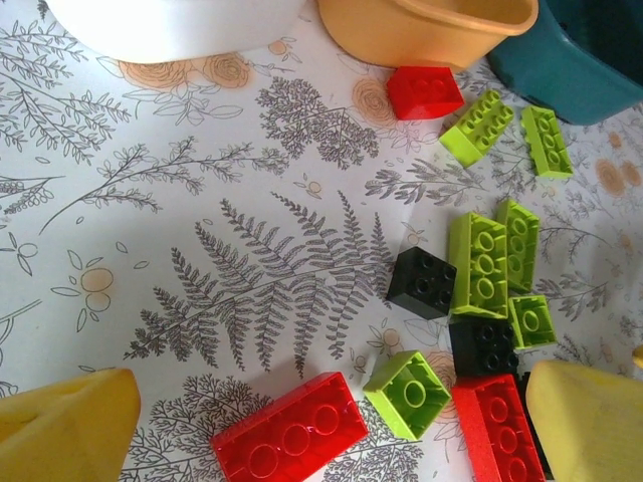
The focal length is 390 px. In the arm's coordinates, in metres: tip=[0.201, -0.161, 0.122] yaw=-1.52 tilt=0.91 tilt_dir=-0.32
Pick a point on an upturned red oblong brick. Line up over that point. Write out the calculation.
Upturned red oblong brick: pixel (291, 427)
Going straight down, the gripper lands at: (236, 390)
Offset right in the image ≈ 0.021 m
Offset up in the image ≈ -0.015 m
Image right, in the arm's axes = (cos(yaw), sin(yaw)) = (cos(-1.52), sin(-1.52)) = (0.051, -0.999)
Image up, in the arm's axes = (-sin(yaw), cos(yaw)) = (0.999, 0.051)
Move = offset right × image right + offset up × image up = 0.021 × (0.051, -0.999) + (-0.015) × (0.999, 0.051) = (-0.014, -0.022) m
Target = tip + move = (0.201, -0.161) + (-0.014, -0.022) = (0.187, -0.183) m
Length of the move = √((-0.014)² + (-0.022)²) = 0.026 m
Lined up before moving (within 0.02 m)? 0.026 ≥ 0.02, so no
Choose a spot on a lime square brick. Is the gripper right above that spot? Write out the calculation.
Lime square brick: pixel (410, 394)
Going straight down, the gripper lands at: (236, 390)
Offset right in the image ≈ 0.088 m
Offset up in the image ≈ -0.002 m
Image right, in the arm's axes = (cos(yaw), sin(yaw)) = (cos(-1.52), sin(-1.52)) = (0.051, -0.999)
Image up, in the arm's axes = (-sin(yaw), cos(yaw)) = (0.999, 0.051)
Move = offset right × image right + offset up × image up = 0.088 × (0.051, -0.999) + (-0.002) × (0.999, 0.051) = (0.002, -0.088) m
Target = tip + move = (0.201, -0.161) + (0.002, -0.088) = (0.203, -0.249) m
Length of the move = √(0.002² + (-0.088)²) = 0.088 m
Lined up (within 0.02 m)? 0.088 ≥ 0.02, so no
